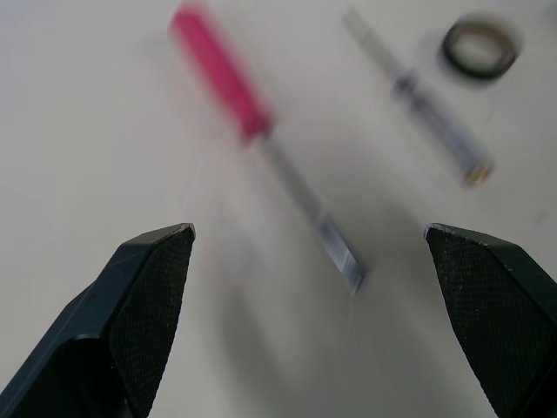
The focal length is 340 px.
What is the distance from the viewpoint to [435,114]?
17.8cm

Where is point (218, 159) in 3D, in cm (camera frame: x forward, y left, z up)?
(16.8, 3.0, 2.4)

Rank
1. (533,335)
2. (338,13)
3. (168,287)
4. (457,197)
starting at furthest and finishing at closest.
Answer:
(338,13)
(457,197)
(168,287)
(533,335)

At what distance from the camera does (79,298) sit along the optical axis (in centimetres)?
6.3

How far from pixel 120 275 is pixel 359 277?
0.102m

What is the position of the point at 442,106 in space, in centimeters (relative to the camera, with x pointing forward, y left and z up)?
(18.2, -8.6, 5.4)

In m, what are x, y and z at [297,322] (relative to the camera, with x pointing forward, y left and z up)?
(0.138, -0.006, -0.046)

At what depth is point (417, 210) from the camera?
157 mm

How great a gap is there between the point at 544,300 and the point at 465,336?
0.084 ft

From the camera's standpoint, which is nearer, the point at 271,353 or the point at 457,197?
the point at 271,353

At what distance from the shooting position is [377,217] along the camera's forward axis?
0.155 meters

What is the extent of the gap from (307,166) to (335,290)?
0.060 meters

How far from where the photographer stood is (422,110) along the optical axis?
17.9 centimetres

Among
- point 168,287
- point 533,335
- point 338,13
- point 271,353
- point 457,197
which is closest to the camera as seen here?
point 533,335

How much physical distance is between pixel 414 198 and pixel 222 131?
0.325 feet

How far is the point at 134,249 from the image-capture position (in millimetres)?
73

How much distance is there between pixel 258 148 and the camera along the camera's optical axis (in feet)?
0.559

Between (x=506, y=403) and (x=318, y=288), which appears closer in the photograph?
(x=506, y=403)

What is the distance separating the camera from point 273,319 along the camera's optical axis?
0.138 meters

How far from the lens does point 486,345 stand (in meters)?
0.073

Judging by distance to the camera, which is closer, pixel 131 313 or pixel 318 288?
pixel 131 313

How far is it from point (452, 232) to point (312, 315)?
0.069 meters

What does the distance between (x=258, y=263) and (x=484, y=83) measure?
0.520 ft
